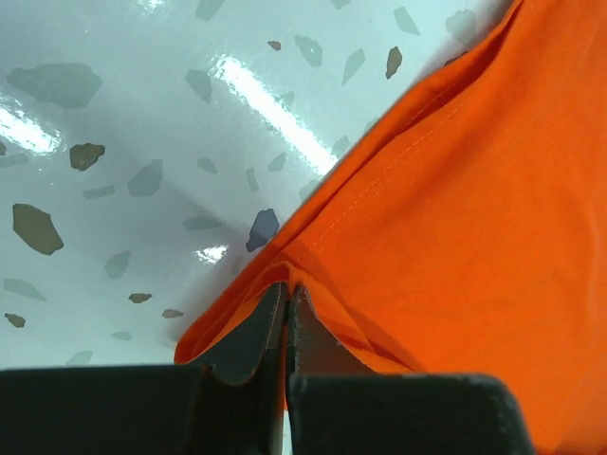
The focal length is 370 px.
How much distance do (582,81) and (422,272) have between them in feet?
0.449

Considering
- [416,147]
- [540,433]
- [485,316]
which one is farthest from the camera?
[540,433]

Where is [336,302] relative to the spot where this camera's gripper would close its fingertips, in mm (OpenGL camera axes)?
(23, -15, -53)

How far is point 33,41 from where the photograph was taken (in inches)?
4.40

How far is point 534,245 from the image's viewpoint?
0.816ft

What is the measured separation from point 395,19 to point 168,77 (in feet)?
0.304

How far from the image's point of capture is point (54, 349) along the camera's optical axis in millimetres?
154

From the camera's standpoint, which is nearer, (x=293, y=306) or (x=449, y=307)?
(x=293, y=306)

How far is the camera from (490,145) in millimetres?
195

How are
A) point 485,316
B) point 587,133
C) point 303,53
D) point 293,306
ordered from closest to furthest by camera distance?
point 293,306, point 303,53, point 587,133, point 485,316

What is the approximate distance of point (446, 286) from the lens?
0.232 m

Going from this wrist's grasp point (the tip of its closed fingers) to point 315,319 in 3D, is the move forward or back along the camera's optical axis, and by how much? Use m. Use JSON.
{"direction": "back", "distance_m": 0.044}

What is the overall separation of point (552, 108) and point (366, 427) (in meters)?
0.230

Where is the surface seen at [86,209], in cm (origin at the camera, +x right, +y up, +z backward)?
(-8.3, 0.8, -13.6)

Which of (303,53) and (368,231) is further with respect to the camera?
(368,231)

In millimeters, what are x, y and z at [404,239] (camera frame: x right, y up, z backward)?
(52, -5, -203)

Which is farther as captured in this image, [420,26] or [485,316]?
[485,316]

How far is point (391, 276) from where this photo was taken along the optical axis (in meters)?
0.210

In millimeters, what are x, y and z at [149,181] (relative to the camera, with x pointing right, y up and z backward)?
(-61, 19, -140)

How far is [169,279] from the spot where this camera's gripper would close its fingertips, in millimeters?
54

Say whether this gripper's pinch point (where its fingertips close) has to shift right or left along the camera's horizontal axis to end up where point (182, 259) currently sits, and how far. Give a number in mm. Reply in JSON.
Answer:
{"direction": "left", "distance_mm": 46}

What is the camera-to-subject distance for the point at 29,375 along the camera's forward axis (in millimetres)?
33

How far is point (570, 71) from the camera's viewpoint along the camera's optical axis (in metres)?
0.193

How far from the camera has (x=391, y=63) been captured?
0.514ft

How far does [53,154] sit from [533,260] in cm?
28.0

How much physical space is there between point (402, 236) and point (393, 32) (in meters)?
0.100

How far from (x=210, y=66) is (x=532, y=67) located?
0.157m
